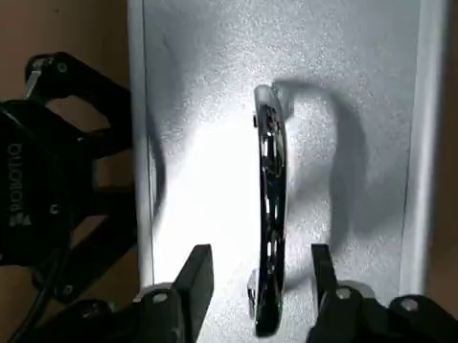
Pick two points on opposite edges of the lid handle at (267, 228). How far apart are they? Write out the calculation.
True size ≈ 10.2 cm
Edges: (264, 336), (272, 88)
Size in the image = √((272 - 264)² + (336 - 88)²) = 248 px
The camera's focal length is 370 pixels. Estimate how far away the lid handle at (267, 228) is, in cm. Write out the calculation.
Distance = focal length × true size / size in the image = 370 × 10.2 / 248 = 15.2 cm
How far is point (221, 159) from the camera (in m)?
0.18
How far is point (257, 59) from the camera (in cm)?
17.4
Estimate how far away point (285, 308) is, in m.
0.19
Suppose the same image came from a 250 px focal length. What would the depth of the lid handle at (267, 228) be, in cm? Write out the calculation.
Distance = focal length × true size / size in the image = 250 × 10.2 / 248 = 10.3 cm
